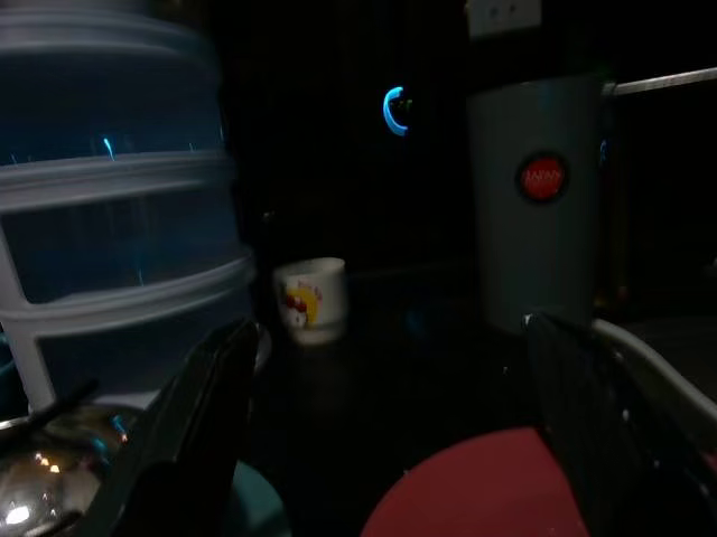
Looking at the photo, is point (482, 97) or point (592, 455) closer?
point (592, 455)

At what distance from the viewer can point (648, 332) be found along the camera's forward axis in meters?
0.483

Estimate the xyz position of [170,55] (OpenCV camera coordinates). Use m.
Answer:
(-0.161, -0.179, 0.382)

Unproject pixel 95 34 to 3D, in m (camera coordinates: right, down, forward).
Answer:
(-0.195, -0.171, 0.332)

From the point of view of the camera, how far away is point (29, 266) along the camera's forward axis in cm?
36.6

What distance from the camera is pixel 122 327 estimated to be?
1.212 ft

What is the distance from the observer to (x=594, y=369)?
0.076 meters

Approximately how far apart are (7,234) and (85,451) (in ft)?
0.721

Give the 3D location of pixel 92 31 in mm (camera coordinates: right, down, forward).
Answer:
(-197, -172, 331)

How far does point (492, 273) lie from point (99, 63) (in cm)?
39.8

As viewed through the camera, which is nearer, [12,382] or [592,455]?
[592,455]

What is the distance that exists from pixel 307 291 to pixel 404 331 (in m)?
0.121

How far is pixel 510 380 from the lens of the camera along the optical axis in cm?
39.2

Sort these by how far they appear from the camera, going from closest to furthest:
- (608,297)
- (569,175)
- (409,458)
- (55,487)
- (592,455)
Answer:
(592,455), (55,487), (409,458), (569,175), (608,297)

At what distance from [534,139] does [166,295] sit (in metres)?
0.351

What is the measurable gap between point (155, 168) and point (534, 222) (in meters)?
0.341

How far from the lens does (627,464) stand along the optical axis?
0.215 ft

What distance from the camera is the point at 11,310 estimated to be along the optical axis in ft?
1.178

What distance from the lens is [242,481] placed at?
0.893 ft

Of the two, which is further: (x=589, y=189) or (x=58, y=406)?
(x=589, y=189)

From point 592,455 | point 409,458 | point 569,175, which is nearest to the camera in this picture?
point 592,455

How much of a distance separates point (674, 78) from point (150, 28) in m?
0.440

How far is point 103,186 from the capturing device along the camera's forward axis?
13.98 inches
